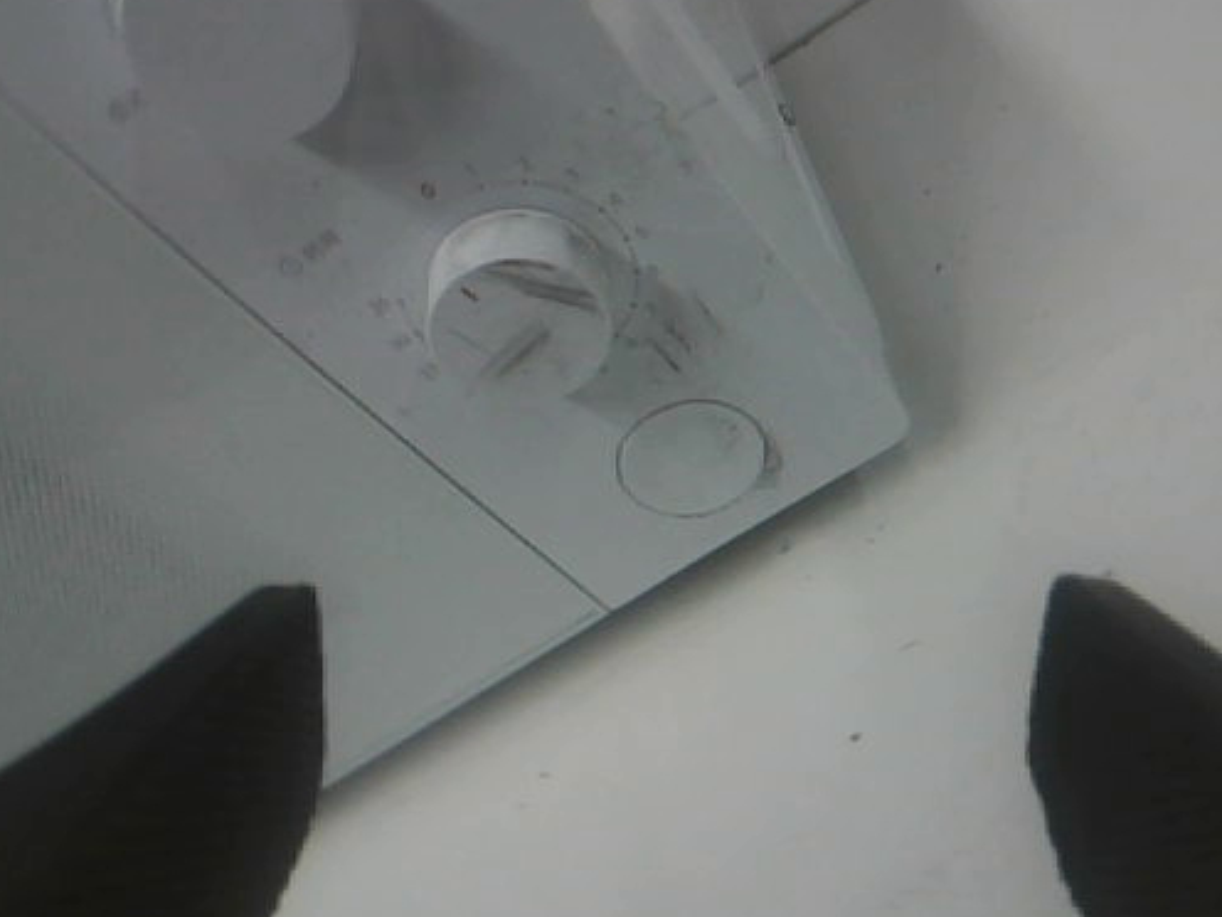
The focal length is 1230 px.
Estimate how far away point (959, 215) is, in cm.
37.0
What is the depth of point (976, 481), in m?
0.297
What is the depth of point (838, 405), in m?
0.285
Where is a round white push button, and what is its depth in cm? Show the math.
Position in the image: (693, 464)
Opposite edges: (626, 492), (758, 426)
Size in the image = √((758 - 626)² + (492 - 426)²) = 148 px
True size ≈ 3.5 cm
Distance = focal length × true size / size in the image = 1230 × 3.5 / 148 = 29.1 cm
